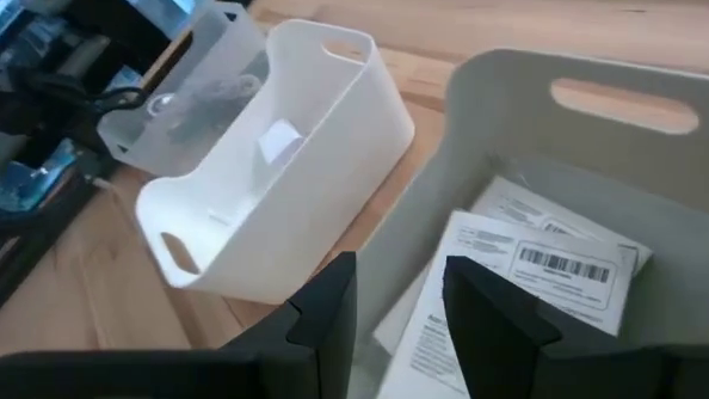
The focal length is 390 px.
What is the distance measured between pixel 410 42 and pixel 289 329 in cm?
33.3

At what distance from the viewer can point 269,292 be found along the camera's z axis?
261 mm

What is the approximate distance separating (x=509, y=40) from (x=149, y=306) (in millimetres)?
391

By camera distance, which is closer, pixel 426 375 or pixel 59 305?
pixel 426 375

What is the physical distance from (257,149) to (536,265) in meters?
0.259

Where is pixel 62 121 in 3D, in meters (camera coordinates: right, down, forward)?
(-0.396, -0.106, 0.532)

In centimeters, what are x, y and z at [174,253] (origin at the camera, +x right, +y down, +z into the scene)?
(-13.2, 4.0, 28.7)

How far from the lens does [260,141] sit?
346 millimetres

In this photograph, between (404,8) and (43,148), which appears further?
(43,148)

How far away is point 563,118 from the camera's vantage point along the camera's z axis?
0.599 feet

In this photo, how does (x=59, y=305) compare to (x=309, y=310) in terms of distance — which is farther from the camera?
(x=59, y=305)

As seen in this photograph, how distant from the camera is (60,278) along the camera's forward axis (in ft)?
1.671

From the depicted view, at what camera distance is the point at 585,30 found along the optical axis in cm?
25.1

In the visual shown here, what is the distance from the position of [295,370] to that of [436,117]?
0.261 meters

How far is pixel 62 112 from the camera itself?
0.525 metres

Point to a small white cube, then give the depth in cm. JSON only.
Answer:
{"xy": [281, 139], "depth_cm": 32.6}

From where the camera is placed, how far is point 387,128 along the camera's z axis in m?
0.261

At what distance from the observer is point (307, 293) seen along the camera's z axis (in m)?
0.079
